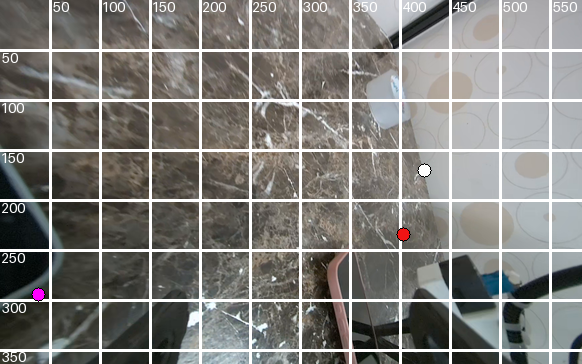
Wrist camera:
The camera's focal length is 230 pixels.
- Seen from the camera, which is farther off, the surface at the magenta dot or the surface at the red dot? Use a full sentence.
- Between the surface at the red dot and the surface at the magenta dot, the one that lies farther from the camera is the surface at the red dot.
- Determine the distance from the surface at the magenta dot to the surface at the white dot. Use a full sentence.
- The distance separating the surface at the magenta dot and the surface at the white dot is roughly 74.9cm.
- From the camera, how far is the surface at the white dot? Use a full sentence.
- From where the picture was taken, the surface at the white dot is about 65.0cm away.
